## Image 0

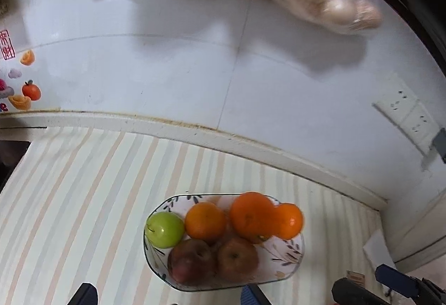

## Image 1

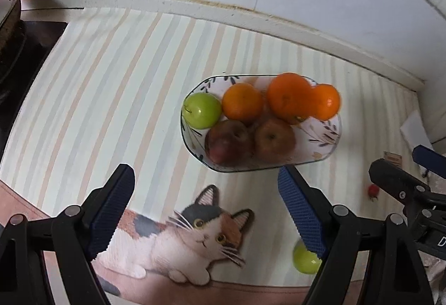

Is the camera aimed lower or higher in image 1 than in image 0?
Lower.
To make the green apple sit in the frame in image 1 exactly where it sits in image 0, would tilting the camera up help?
Yes.
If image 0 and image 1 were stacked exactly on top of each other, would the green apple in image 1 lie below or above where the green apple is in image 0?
Above.
